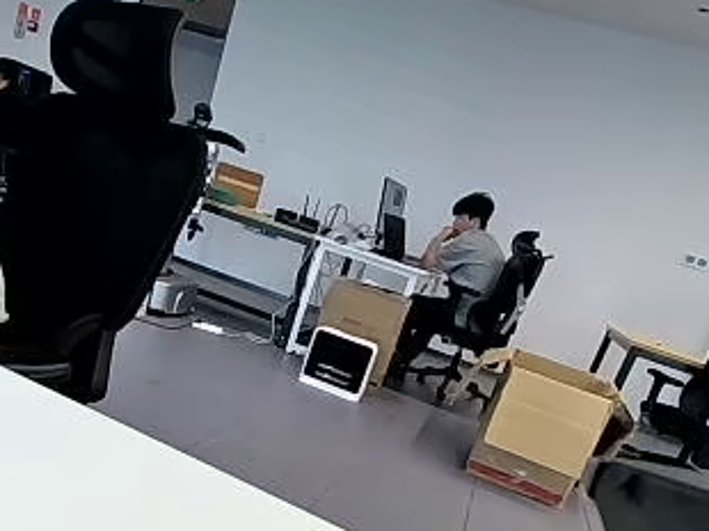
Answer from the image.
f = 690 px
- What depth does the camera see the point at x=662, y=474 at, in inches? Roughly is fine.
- ~3 in
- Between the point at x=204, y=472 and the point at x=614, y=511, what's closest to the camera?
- The point at x=614, y=511
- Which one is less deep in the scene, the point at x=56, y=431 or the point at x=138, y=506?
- The point at x=138, y=506
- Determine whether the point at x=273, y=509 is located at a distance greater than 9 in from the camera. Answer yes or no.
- Yes
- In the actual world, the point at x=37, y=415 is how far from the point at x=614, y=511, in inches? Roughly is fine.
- ~18 in
